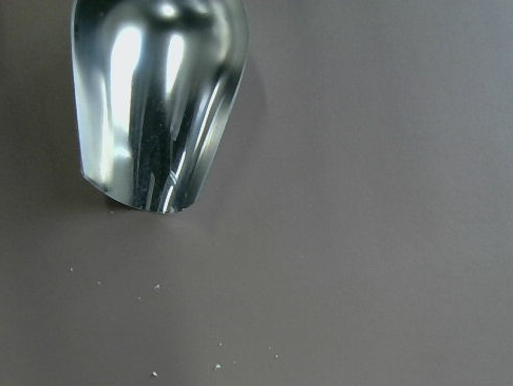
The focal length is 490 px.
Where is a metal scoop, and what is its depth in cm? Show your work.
Pixel: (159, 63)
Edge pixels: (76, 106), (231, 106)
Apparent size = 231 - 76 = 155 px
Real size: about 8.6 cm
Depth = focal length * real size / apparent size = 490 * 8.6 / 155 = 27.2 cm
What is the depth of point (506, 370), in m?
0.32
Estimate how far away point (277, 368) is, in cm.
31.4
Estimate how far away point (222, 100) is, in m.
0.29
